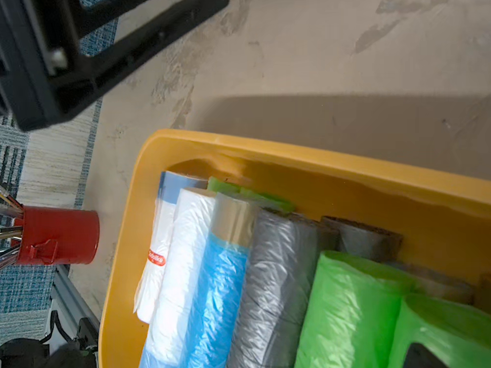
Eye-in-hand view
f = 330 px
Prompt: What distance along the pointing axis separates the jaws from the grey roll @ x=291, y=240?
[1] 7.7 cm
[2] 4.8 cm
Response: [1]

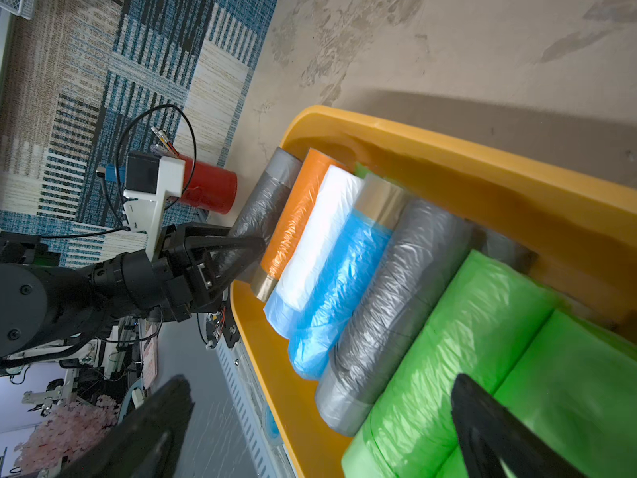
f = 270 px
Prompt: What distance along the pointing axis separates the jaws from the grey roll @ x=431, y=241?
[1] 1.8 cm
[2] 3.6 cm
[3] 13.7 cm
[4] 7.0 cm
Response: [4]

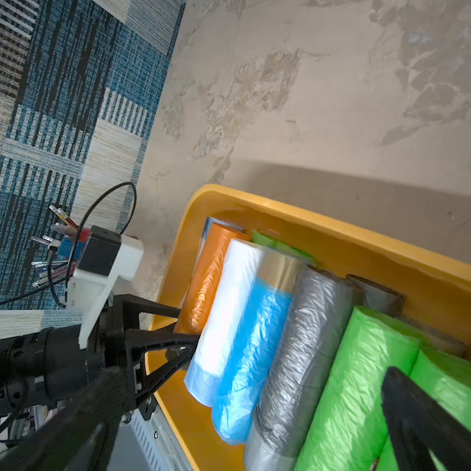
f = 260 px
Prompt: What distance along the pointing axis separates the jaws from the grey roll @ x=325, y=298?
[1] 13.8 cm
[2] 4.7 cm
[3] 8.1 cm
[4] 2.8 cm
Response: [3]

